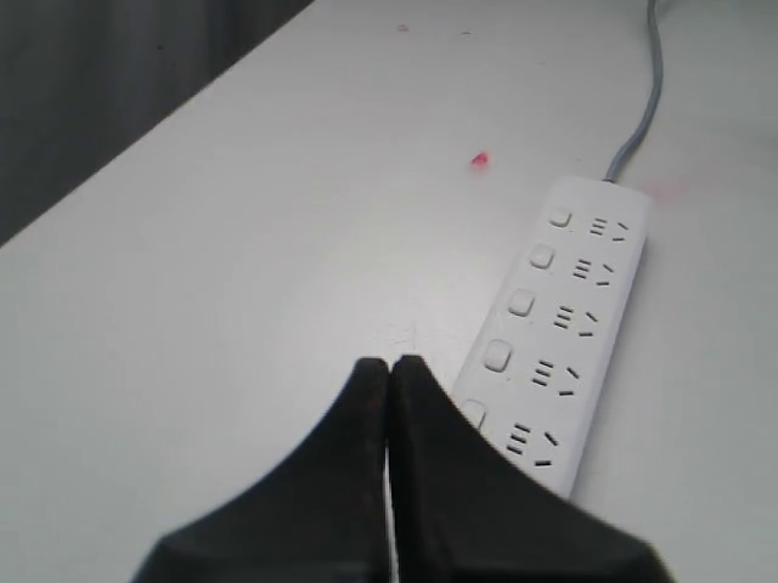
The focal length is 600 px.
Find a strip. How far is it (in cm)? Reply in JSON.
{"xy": [571, 313], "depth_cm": 34.8}
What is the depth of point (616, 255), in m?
0.378
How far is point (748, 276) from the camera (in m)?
0.404
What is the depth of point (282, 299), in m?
0.410
